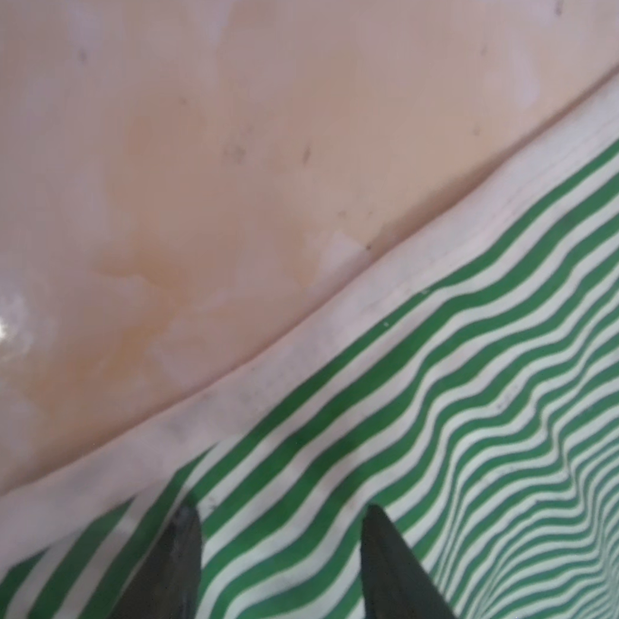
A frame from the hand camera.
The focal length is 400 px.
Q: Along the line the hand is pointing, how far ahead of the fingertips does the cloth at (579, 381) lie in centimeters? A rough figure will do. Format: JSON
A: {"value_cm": 3}
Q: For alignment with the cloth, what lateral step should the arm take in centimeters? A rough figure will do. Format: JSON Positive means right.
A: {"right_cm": 9}
